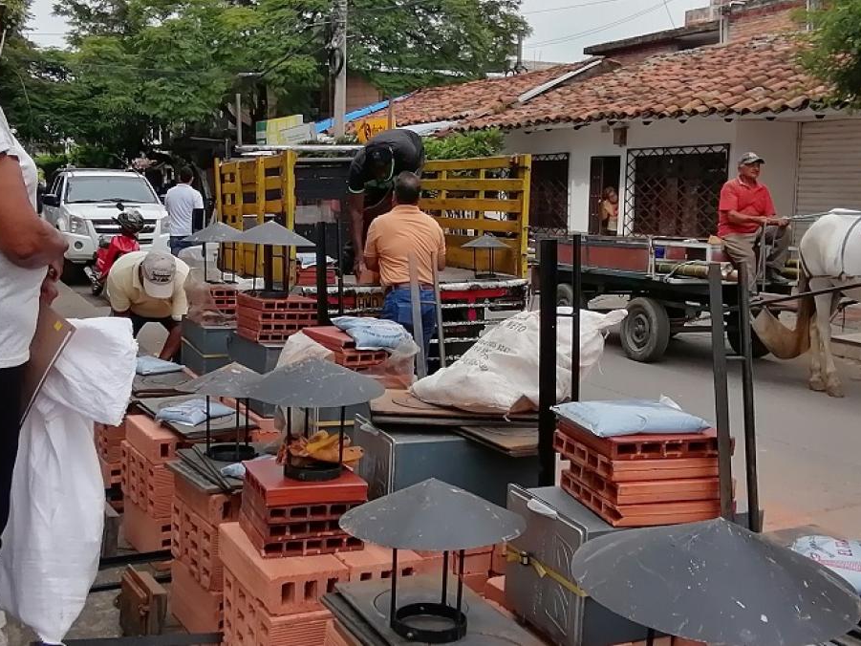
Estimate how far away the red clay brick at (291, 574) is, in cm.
310.4
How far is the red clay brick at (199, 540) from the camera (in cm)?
383.8
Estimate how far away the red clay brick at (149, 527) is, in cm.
466.0
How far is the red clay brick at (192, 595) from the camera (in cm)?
385.1
